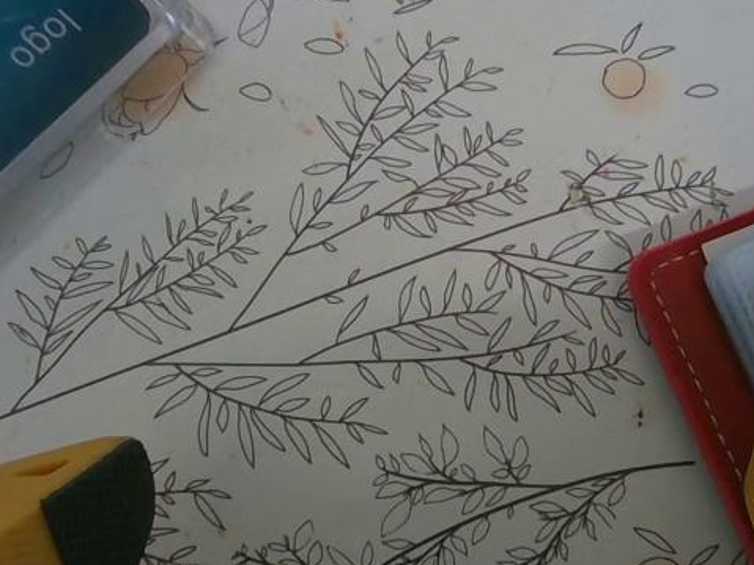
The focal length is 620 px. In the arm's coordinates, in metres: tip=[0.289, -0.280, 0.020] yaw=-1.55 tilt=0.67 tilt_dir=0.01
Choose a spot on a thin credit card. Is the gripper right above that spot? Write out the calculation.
Thin credit card: at (36, 21)
Where the gripper would land: (446, 456)
Error right in the picture ≈ -0.065 m
Error up in the picture ≈ 0.070 m
Picture right, in the arm's axes = (cos(yaw), sin(yaw)) = (cos(-1.55), sin(-1.55)) = (0.021, -1.000)
Picture up, in the arm's axes = (-sin(yaw), cos(yaw)) = (1.000, 0.021)
Move = error right × picture right + error up × picture up = -0.065 × (0.021, -1.000) + 0.070 × (1.000, 0.021) = (0.069, 0.066) m
New position = tip + move = (0.289, -0.280) + (0.069, 0.066) = (0.358, -0.214) m
Length of the move = √(0.069² + 0.066²) = 0.095 m
Lined up (within 0.02 m)? 0.095 ≥ 0.02, so no
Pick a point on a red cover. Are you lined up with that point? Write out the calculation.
Red cover: at (694, 348)
Where the gripper would land: (446, 456)
Error right in the picture ≈ 0.041 m
Error up in the picture ≈ 0.017 m
Picture right, in the arm's axes = (cos(yaw), sin(yaw)) = (cos(-1.55), sin(-1.55)) = (0.021, -1.000)
Picture up, in the arm's axes = (-sin(yaw), cos(yaw)) = (1.000, 0.021)
Move = error right × picture right + error up × picture up = 0.041 × (0.021, -1.000) + 0.017 × (1.000, 0.021) = (0.018, -0.041) m
New position = tip + move = (0.289, -0.280) + (0.018, -0.041) = (0.307, -0.321) m
Length of the move = √(0.018² + (-0.041)²) = 0.045 m
Lined up (within 0.02 m)? 0.045 ≥ 0.02, so no
